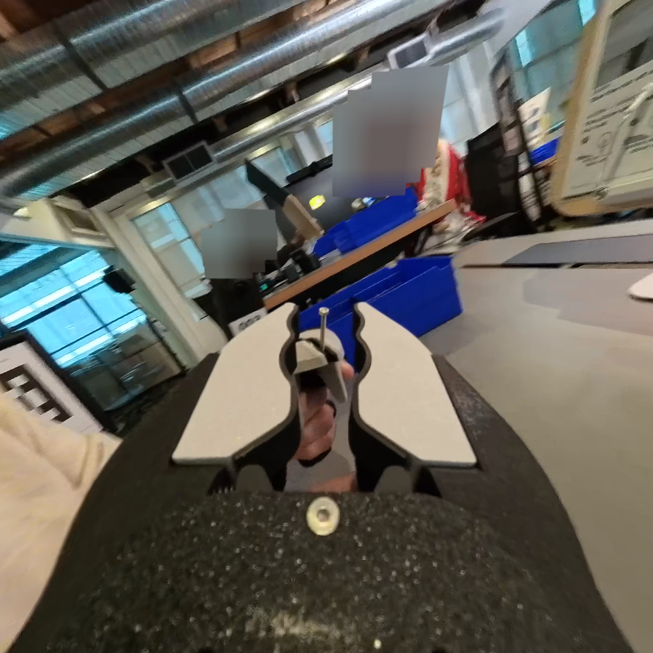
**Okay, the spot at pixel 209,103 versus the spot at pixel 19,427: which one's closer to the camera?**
spot at pixel 19,427

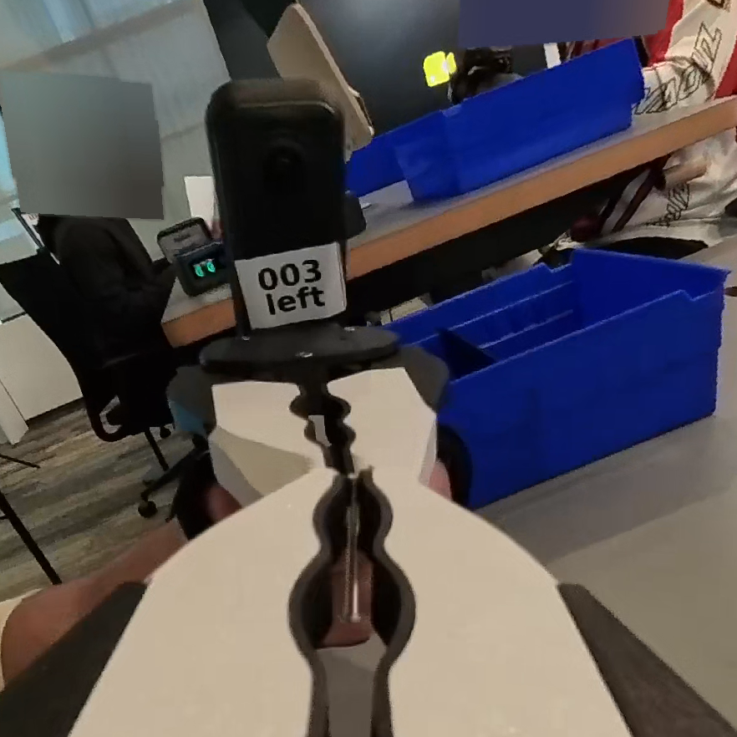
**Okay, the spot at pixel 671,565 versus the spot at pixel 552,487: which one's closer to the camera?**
spot at pixel 671,565

